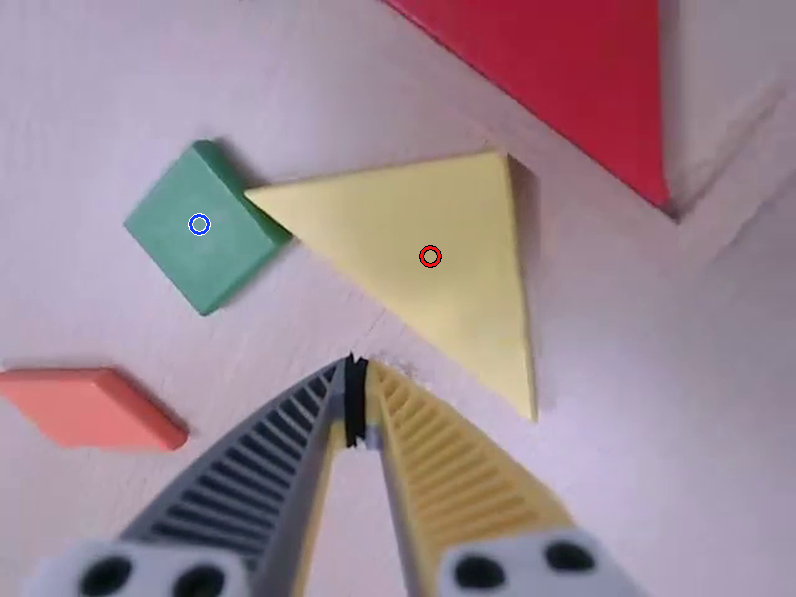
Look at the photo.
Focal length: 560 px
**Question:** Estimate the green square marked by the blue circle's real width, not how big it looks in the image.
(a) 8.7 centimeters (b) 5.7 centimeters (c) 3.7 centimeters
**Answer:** (c)

